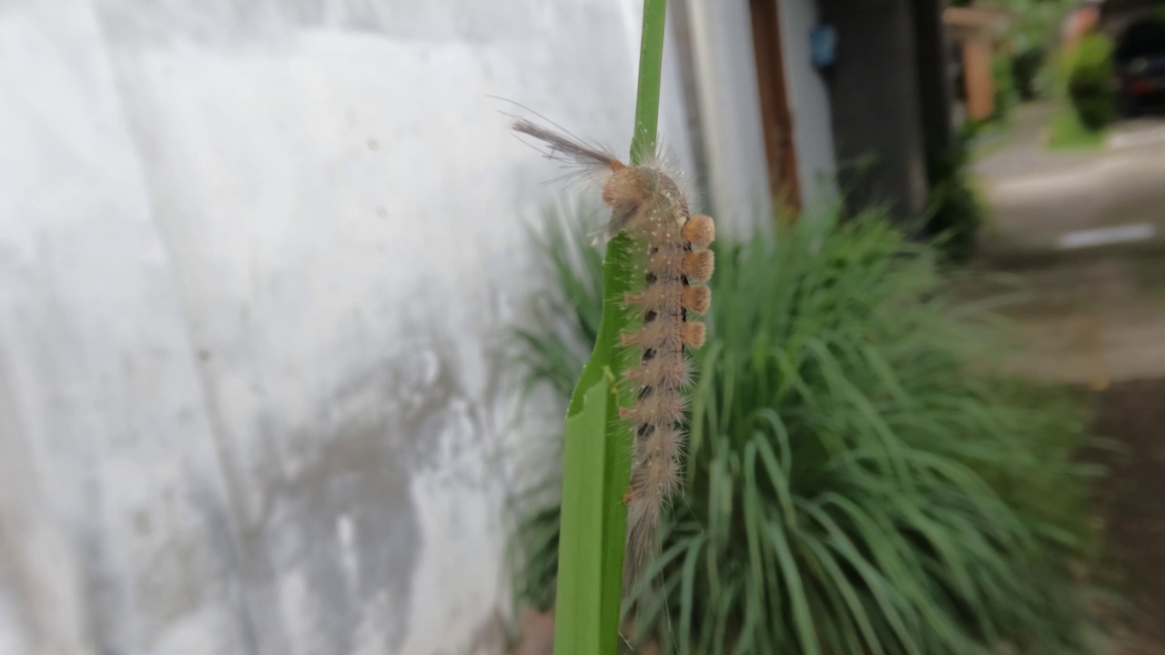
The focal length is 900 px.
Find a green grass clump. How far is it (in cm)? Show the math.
Position in the image: (841, 464)
Opposite edges: (543, 306), (1084, 589)
Size in the image = √((1084 − 543)² + (589 − 306)²) = 611 px
Real size ≈ 105.0 cm
Depth = focal length × real size / size in the image = 900 × 105.0 / 611 = 154.7 cm
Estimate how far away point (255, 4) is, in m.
1.134
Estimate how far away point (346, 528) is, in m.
1.203
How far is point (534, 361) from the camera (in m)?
1.632
